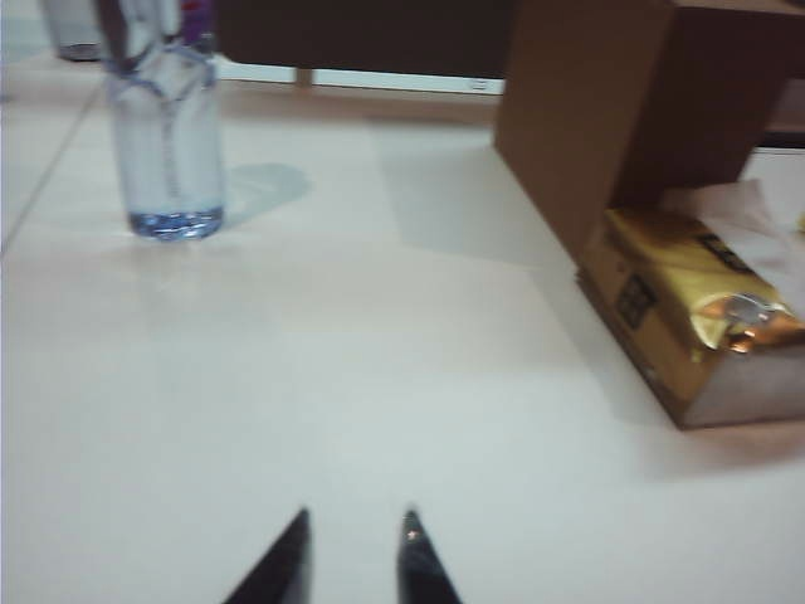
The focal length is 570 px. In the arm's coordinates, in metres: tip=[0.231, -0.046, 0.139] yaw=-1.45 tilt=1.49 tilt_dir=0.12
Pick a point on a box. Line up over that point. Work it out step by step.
Box: at (603, 115)
Where the gripper would land: below the picture
Gap right in the picture: about 0.130 m
Gap up in the picture: about 0.324 m
Picture right, in the arm's axes = (cos(yaw), sin(yaw)) = (cos(-1.45), sin(-1.45)) = (0.121, -0.993)
Picture up, in the arm's axes = (-sin(yaw), cos(yaw)) = (0.993, 0.121)
Move = gap right * picture right + gap up * picture up = 0.130 * (0.121, -0.993) + 0.324 * (0.993, 0.121) = (0.337, -0.090) m
Goal = tip + move = (0.231, -0.046) + (0.337, -0.090) = (0.568, -0.136) m
Distance to move = sqrt(0.337^2 + (-0.090)^2) = 0.349 m
Already lined up (within 0.02 m)? 0.349 >= 0.02, so no
